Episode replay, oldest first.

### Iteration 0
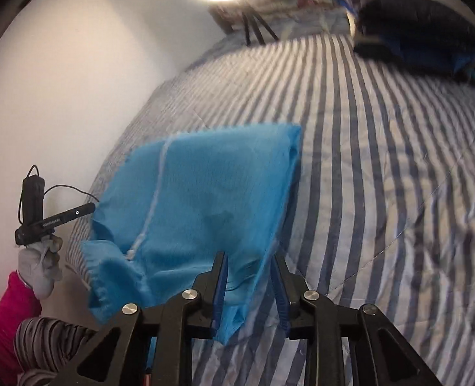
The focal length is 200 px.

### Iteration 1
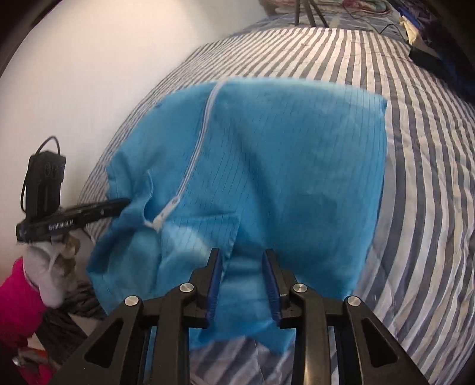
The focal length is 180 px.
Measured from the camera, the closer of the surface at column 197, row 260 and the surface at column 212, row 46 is the surface at column 197, row 260.
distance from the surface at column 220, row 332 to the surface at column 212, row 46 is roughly 0.76m
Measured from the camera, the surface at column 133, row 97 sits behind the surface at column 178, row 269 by 0.30m.
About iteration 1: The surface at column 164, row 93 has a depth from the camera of 0.42m.
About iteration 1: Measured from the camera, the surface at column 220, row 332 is 0.10m away.
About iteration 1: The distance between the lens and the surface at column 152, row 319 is 0.06m.
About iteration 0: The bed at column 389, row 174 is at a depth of 0.14m.
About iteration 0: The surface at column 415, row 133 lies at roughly 0.13m from the camera.
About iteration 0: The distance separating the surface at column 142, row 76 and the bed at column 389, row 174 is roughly 0.79m.
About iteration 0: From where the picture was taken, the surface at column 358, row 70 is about 0.21m away.
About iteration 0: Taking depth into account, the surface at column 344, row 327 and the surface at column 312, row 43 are 0.47m apart.
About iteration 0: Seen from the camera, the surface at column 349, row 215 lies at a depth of 0.14m.
